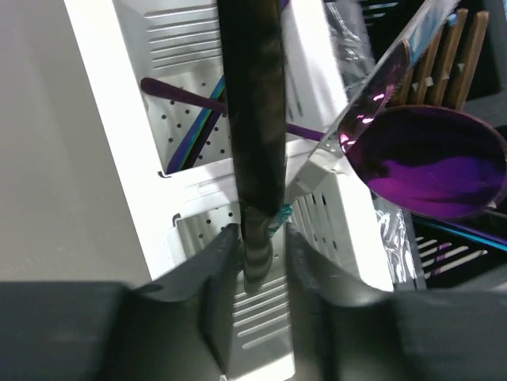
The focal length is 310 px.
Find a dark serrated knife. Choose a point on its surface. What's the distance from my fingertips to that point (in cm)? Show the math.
Where the fingertips would meet: pixel (259, 231), depth ≈ 14.9 cm
Dark serrated knife: pixel (250, 31), depth ≈ 8.4 cm
Ahead = object depth - fingertip depth = 8.4 - 14.9 = -6.5 cm
Right of the fingertips ≈ -0.3 cm
Down from the fingertips ≈ -6.2 cm
Total distance = √(ahead² + right² + down²) = √((-6.5)² + (-0.3)² + (-6.2)²) = 9.0 cm
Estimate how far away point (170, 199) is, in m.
0.127
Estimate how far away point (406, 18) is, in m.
0.202
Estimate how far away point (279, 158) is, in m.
0.109
